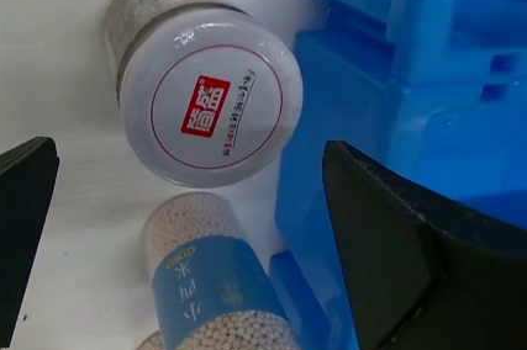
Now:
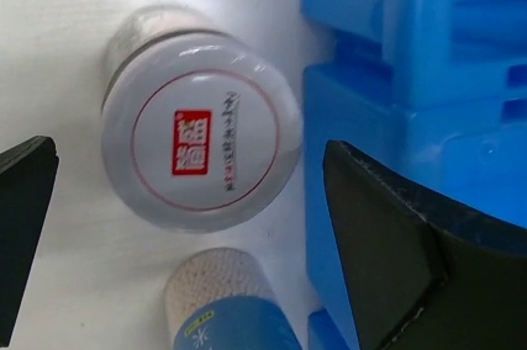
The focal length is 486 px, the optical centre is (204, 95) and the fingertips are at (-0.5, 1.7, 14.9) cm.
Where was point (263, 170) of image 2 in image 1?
[261, 140]
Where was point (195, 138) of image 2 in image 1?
[209, 104]
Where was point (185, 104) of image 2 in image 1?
[208, 72]
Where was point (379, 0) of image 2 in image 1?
out of view
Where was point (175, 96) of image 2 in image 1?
[199, 64]
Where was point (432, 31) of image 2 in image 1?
[437, 20]
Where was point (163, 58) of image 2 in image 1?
[192, 29]
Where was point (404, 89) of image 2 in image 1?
[404, 68]
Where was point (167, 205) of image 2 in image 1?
[172, 160]
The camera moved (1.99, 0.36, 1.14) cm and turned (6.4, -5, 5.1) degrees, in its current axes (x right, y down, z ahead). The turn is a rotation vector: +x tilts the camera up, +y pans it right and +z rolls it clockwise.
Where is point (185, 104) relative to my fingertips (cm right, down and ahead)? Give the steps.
In image 1: (208, 72)
Lens distortion: small
Without the rotation = (208, 72) rotated by (-6.4, 5, -5.1) degrees = (251, 124)
Shift in x = 251 - 185 = 66 px
Pixels from centre = 251 - 204 = 47 px
Depth = (focal length · move right - pixels from centre · move ahead) / shift = (486 · 1.99 - 47 · 1.14) / 66 = (967.14 - 53.58) / 66 = 913.56 / 66 = 13.8 cm
Right of the camera = (x - centre x) · depth / focal length = (185 - 204) · 13.8 / 486 = -0.5 cm
Down from the camera = (y - centre y) · depth / focal length = (104 - 95) · 13.8 / 486 = 0.3 cm
Offset = (right, down, depth) - fingertips = (-0.5, 0.3, 13.8) - (-0.5, 1.7, 14.9) = (0.0, -1.4, -1.1) cm
Between the fingers? maybe
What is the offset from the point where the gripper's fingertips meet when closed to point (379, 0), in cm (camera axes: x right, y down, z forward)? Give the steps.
In image 1: out of view, so can't triangulate
Depth by eye ≈ 15.6 cm
Right of the camera = (x - centre x) · depth / focal length = (379 - 204) · 15.6 / 486 = 5.6 cm
Down from the camera = (y - centre y) · depth / focal length = (0 - 95) · 15.6 / 486 = -3.0 cm
Offset = (right, down, depth) - fingertips = (5.6, -3.0, 15.6) - (-0.5, 1.7, 14.9) = (6.1, -4.7, 0.7) cm
Between the fingers? no
